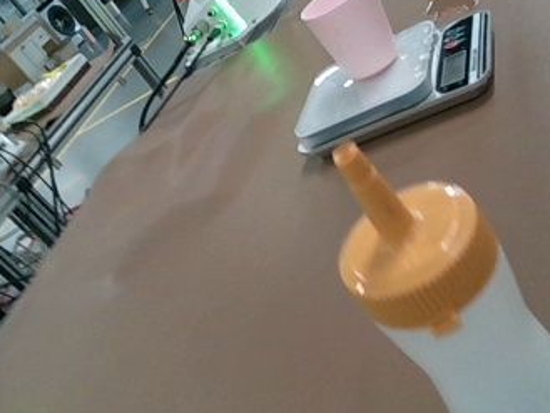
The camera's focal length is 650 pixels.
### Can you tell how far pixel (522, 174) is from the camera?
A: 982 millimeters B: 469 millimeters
B

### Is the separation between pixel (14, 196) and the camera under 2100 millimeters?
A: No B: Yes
B

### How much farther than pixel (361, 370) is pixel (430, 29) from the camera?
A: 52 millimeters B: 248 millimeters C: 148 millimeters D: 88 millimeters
B

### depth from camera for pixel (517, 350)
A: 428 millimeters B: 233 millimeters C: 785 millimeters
B

